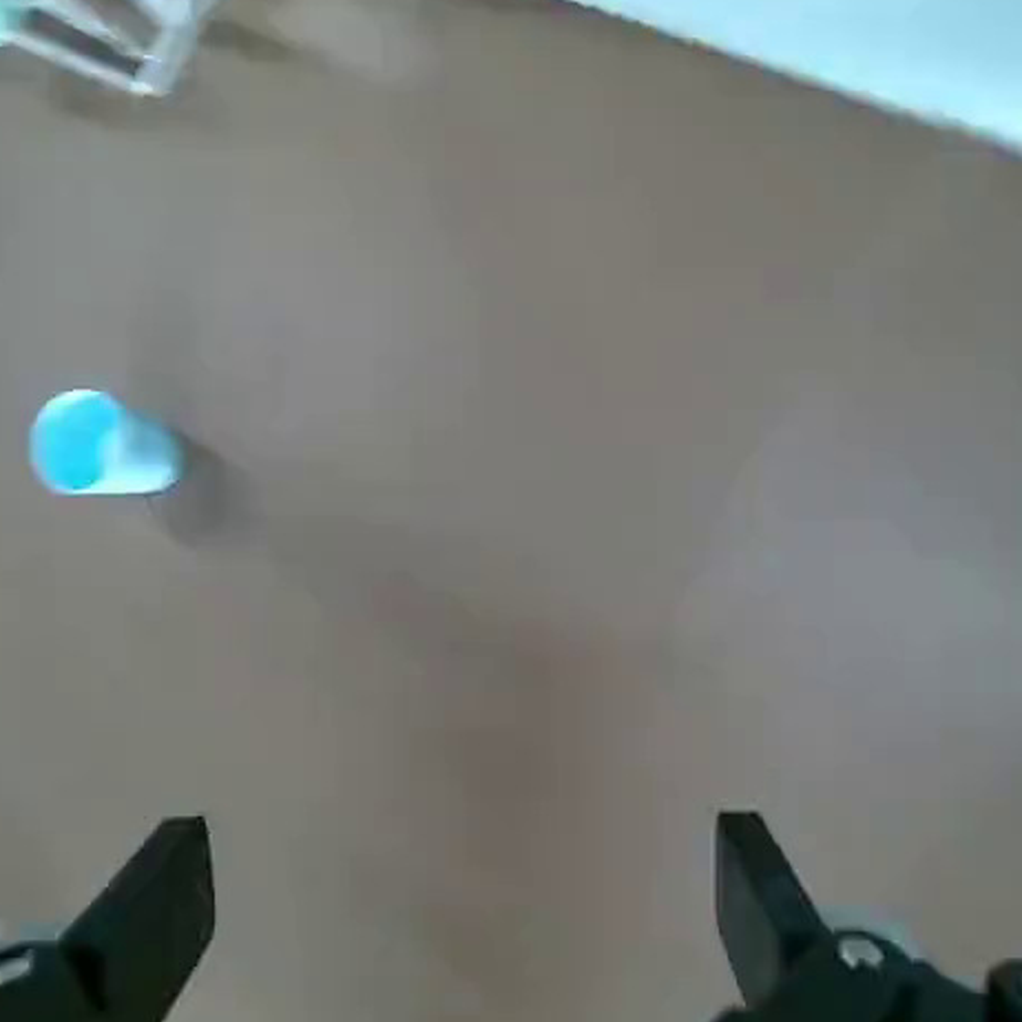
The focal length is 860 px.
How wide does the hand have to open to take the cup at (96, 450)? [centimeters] roughly 7.4 centimeters
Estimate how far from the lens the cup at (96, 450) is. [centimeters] roughly 64.2 centimeters
